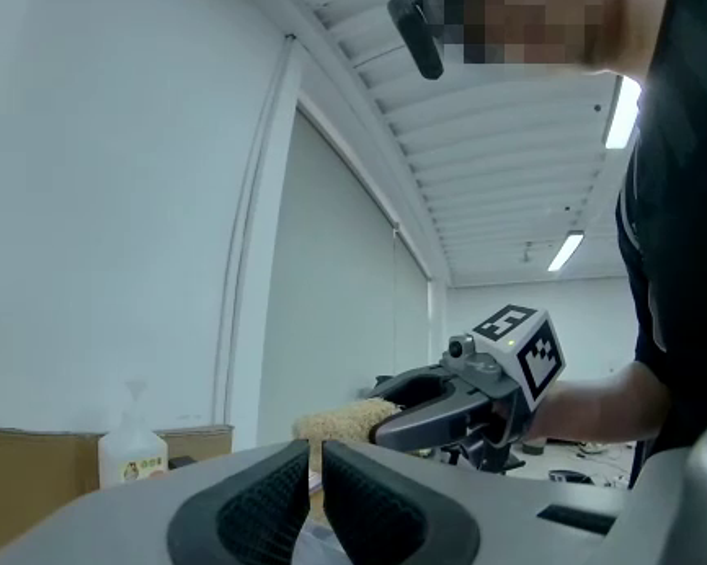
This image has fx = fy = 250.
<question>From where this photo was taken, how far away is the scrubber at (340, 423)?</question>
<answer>Around 17 centimeters.</answer>
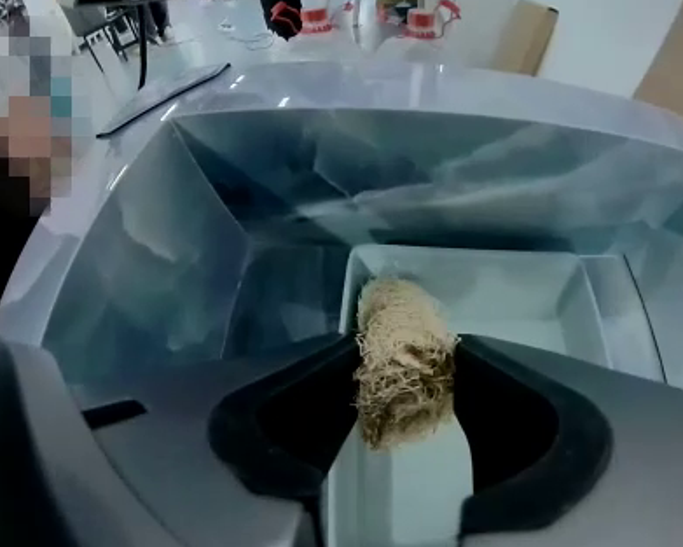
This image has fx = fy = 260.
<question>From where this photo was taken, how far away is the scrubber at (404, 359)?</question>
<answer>Around 9 centimeters.</answer>
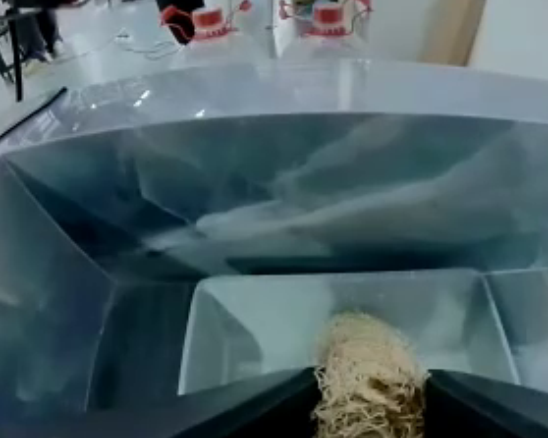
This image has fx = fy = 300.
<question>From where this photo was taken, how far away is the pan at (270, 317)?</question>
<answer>Around 16 centimeters.</answer>
